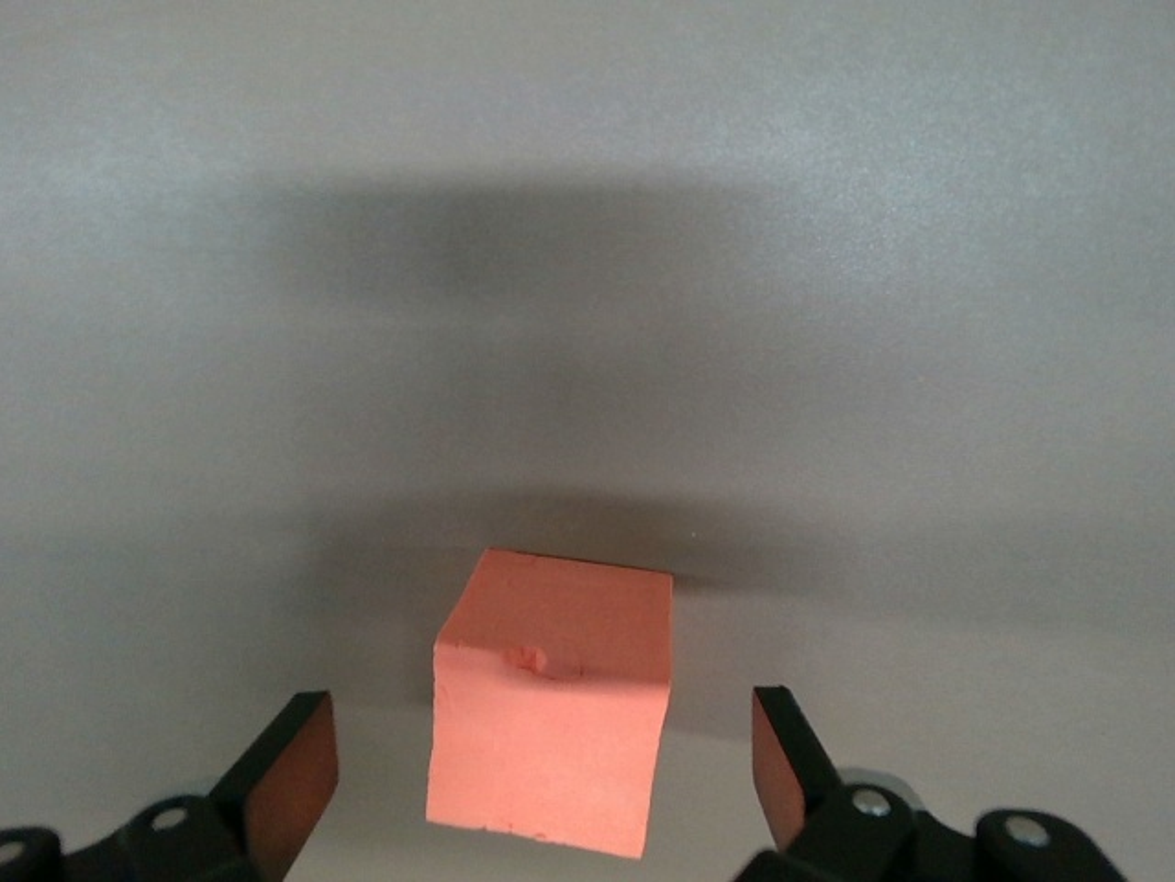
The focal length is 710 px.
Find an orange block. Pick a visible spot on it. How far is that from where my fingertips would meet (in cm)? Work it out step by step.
Where the fingertips would meet: pixel (545, 702), depth ≈ 16.4 cm
Orange block: pixel (553, 660), depth ≈ 18.6 cm
Ahead = object depth − fingertip depth = 18.6 − 16.4 = 2.2 cm
Right of the fingertips ≈ 0.1 cm
Down from the fingertips ≈ -0.3 cm
Total distance = √(ahead² + right² + down²) = √(2.2² + 0.1² + (-0.3)²) = 2.2 cm
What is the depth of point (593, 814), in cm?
19.3
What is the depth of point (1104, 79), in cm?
18.0
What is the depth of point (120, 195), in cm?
22.3
